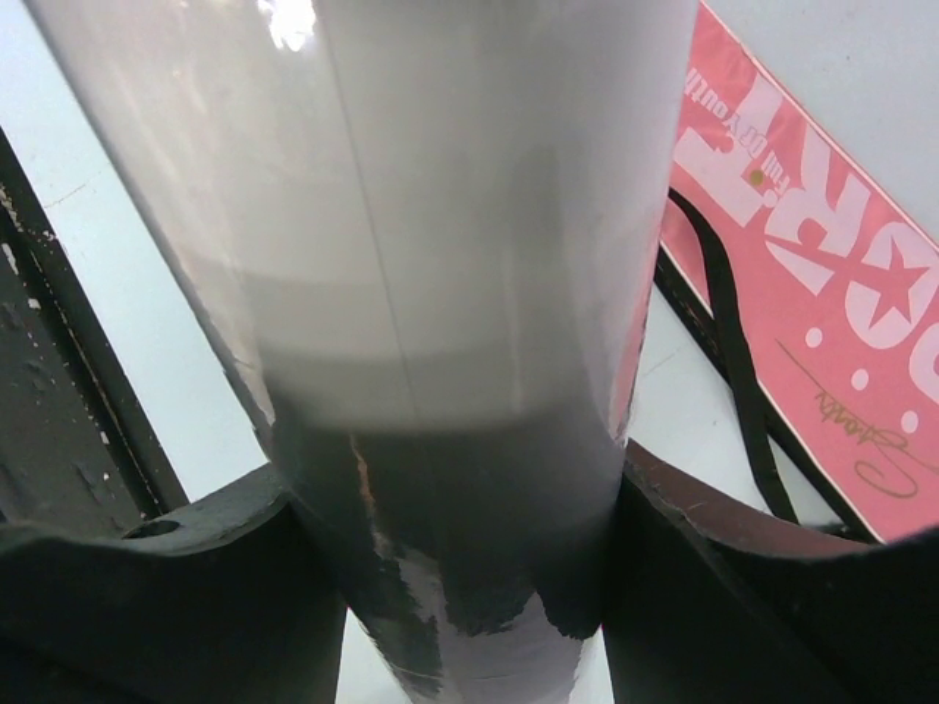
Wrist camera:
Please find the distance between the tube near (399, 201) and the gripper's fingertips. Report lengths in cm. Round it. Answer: Around 10 centimeters
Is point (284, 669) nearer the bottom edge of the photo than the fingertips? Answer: Yes
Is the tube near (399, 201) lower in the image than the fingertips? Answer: No
